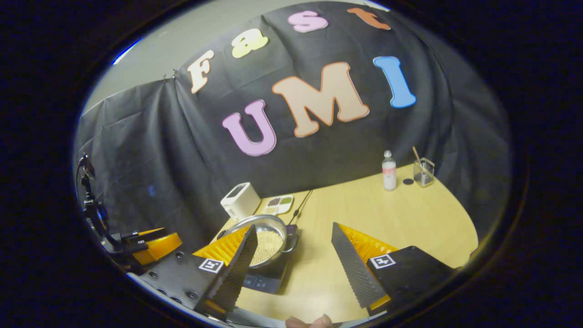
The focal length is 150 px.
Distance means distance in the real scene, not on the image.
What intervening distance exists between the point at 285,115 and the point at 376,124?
0.42 m

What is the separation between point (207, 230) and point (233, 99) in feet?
3.23

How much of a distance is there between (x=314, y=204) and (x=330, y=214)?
0.414ft

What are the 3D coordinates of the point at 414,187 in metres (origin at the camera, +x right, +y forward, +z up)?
(0.550, 0.477, -0.101)

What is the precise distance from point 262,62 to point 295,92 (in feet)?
0.86

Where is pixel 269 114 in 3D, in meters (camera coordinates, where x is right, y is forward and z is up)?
(-0.105, 0.644, 0.288)

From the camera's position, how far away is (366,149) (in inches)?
25.17

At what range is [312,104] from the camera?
1.919ft

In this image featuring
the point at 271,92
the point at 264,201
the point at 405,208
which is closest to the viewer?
the point at 405,208

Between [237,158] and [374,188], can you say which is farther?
[237,158]

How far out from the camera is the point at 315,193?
786mm

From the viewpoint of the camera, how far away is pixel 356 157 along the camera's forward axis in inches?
26.48

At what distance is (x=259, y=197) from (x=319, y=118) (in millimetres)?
641

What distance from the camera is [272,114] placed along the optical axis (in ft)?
2.11

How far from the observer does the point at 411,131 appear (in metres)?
0.52

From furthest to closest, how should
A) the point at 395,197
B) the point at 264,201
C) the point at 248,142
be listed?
the point at 264,201 → the point at 248,142 → the point at 395,197

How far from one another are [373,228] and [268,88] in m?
0.79

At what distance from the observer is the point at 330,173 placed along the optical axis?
2.442 ft

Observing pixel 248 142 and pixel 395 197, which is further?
pixel 248 142

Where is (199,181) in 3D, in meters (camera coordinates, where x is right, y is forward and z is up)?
(-0.607, 0.815, -0.107)

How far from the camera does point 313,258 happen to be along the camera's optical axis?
1.293 feet

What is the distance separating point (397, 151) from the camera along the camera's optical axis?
60.5 centimetres

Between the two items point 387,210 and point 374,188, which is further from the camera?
point 374,188
